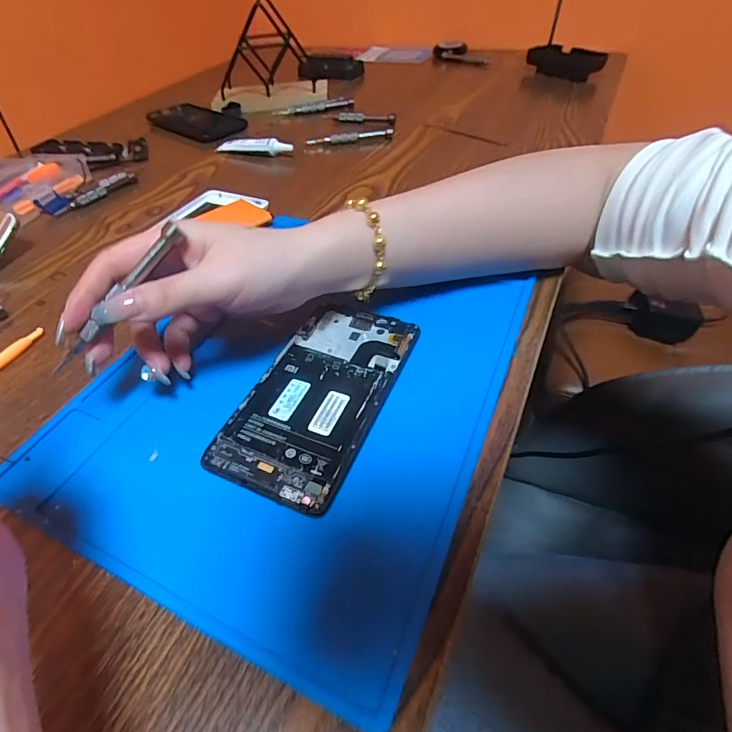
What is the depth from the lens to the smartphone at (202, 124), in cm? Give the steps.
Opposite edges: (147, 120), (247, 124)
Actual size across the view ≈ 14.4 cm
Apparent size = √((247 - 147)² + (124 - 120)²) = 100 px
Focal length ≈ 460 px
Depth = focal length × actual size / apparent size = 460 × 14.4 / 100 = 66.2 cm
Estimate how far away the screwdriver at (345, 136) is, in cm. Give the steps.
Opposite edges: (306, 143), (394, 132)
Actual size across the view ≈ 10.9 cm
Apparent size = √((394 - 306)² + (143 - 132)²) = 89 px
Depth = focal length × actual size / apparent size = 460 × 10.9 / 89 = 56.3 cm
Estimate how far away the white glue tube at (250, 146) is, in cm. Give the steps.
Opposite edges: (216, 148), (293, 147)
Actual size across the view ≈ 9.4 cm
Apparent size = √((293 - 216)² + (148 - 147)²) = 77 px
Depth = focal length × actual size / apparent size = 460 × 9.4 / 77 = 56.2 cm
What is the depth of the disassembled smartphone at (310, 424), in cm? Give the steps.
Opposite edges: (359, 308), (259, 496)
Actual size across the view ≈ 12.4 cm
Apparent size = √((359 - 259)² + (496 - 308)²) = 213 px
Depth = focal length × actual size / apparent size = 460 × 12.4 / 213 = 26.8 cm
